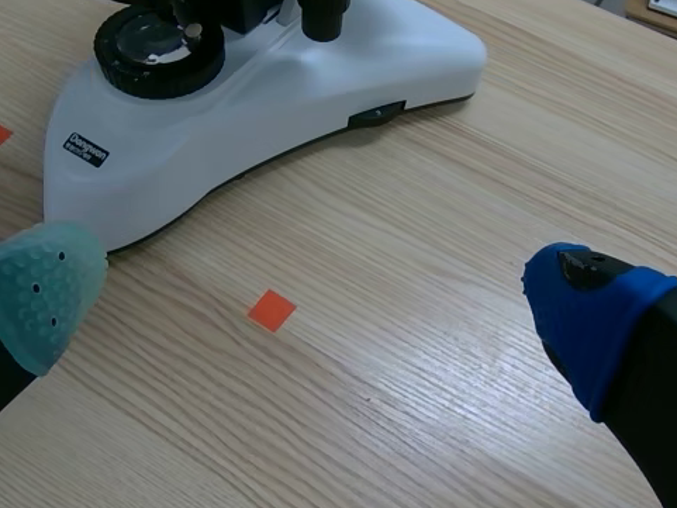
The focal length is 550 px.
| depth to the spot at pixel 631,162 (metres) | 0.39 |
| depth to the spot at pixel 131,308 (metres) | 0.30 |
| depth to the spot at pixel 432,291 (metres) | 0.32 |
